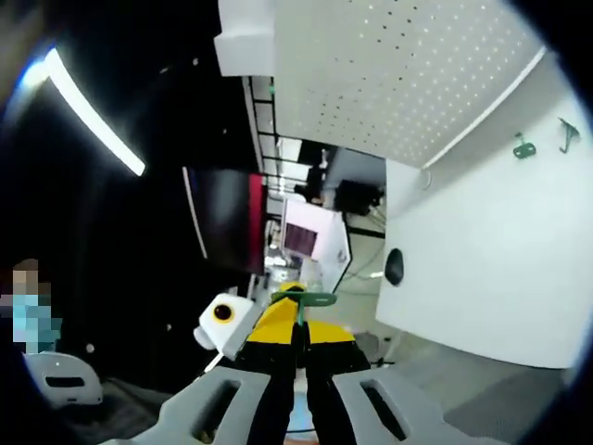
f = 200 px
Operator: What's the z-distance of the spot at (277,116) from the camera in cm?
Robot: around 34.9 cm
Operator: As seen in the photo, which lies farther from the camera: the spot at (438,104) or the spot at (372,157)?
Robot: the spot at (372,157)
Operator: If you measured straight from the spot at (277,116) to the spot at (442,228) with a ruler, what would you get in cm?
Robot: around 40.5 cm
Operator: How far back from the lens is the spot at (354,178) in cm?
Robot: around 251.6 cm
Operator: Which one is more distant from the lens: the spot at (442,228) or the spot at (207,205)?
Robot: the spot at (207,205)
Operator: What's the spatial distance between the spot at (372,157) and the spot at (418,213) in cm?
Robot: around 192.3 cm
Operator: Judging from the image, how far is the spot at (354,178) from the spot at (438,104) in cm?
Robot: around 240.0 cm
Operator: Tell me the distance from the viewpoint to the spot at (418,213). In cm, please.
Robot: around 42.4 cm
